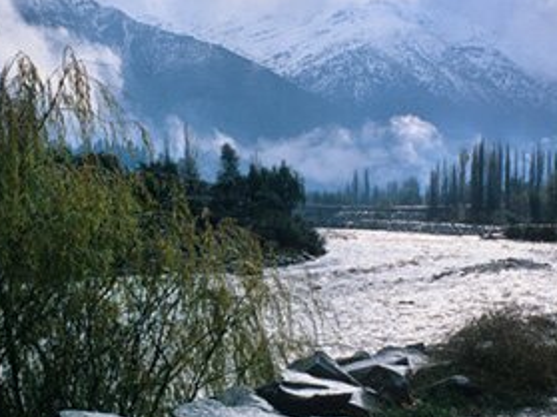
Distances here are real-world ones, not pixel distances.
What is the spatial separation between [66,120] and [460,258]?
46.1 meters

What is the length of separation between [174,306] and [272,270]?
75.9 inches

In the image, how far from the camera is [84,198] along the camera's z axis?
809 centimetres

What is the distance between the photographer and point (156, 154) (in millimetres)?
9214

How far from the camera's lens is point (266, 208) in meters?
58.2

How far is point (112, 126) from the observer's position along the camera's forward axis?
29.4ft

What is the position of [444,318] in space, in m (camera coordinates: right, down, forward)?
(5.24, 3.48, 25.34)

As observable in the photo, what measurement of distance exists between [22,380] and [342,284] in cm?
3066

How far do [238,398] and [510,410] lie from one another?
337cm

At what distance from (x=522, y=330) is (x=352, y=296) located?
2191 centimetres

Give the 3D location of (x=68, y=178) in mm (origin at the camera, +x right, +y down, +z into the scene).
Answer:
(-2106, -295, 8155)

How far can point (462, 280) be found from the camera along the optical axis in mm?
37826

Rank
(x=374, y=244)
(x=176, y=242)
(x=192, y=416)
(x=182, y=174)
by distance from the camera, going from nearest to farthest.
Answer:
1. (x=192, y=416)
2. (x=176, y=242)
3. (x=182, y=174)
4. (x=374, y=244)

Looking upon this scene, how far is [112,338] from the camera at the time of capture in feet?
27.8

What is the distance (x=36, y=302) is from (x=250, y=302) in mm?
2918

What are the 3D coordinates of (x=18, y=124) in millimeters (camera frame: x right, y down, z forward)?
(-2403, -770, 7549)

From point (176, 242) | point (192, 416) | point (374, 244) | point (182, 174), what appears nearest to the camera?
point (192, 416)

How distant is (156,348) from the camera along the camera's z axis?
29.3ft

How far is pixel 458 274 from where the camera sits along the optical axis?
134 ft

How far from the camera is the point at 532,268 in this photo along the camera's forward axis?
1650 inches

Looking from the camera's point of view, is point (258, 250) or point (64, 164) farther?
point (258, 250)

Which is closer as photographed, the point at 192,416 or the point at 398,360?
the point at 192,416

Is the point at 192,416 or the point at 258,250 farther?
the point at 258,250
